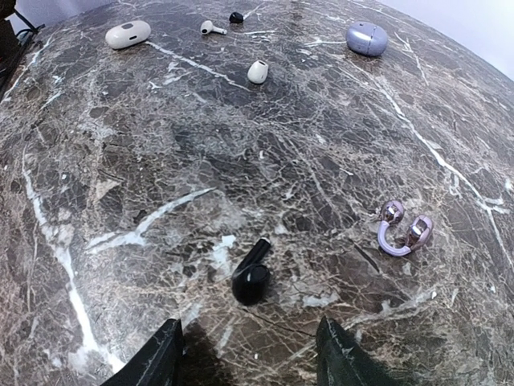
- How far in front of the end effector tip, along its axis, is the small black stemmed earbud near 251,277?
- Roughly 1.5 cm.
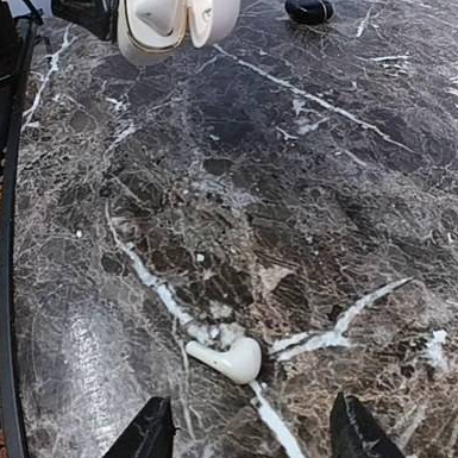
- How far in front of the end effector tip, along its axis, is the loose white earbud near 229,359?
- Roughly 4.8 cm.
